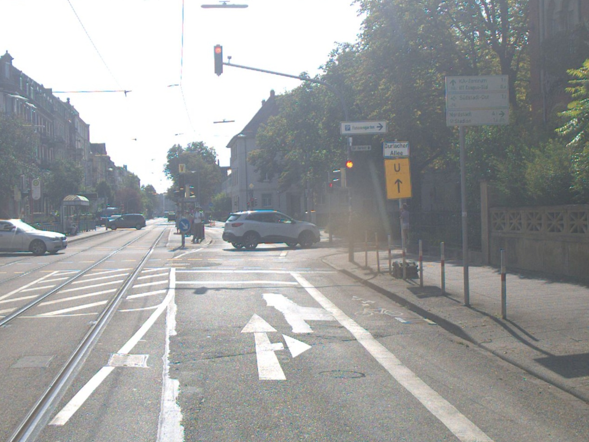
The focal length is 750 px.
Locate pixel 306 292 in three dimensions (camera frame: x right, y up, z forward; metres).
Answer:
(0.23, -1.40, 15.38)

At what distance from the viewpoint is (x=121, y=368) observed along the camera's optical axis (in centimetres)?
752

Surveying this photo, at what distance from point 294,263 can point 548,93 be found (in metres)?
9.55

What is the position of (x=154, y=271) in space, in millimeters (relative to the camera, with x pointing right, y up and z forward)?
(-3805, -1301, 20299)

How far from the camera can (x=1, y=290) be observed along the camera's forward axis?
16.1 m

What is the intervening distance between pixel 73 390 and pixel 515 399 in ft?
12.5

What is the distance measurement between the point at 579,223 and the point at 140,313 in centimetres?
877

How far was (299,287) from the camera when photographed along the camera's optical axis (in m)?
16.3

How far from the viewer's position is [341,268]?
21.4m

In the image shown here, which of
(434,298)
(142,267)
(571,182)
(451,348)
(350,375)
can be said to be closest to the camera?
(350,375)

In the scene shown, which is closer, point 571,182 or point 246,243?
point 571,182

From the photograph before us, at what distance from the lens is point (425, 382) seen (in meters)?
7.25

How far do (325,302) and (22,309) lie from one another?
5.28 metres

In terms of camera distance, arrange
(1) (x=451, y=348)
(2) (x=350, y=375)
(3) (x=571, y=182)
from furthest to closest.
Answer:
(3) (x=571, y=182) → (1) (x=451, y=348) → (2) (x=350, y=375)

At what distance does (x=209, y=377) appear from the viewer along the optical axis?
7.27 metres

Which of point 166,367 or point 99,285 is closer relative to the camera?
point 166,367

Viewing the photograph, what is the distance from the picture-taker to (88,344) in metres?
9.04

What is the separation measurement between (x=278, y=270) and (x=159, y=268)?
3.41 meters

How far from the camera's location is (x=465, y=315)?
1107 cm

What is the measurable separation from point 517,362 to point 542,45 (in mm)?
17758

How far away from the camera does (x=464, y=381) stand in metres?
7.28

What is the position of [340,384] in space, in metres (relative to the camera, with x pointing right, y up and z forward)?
(0.42, -1.43, 6.95)

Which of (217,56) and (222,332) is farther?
(217,56)
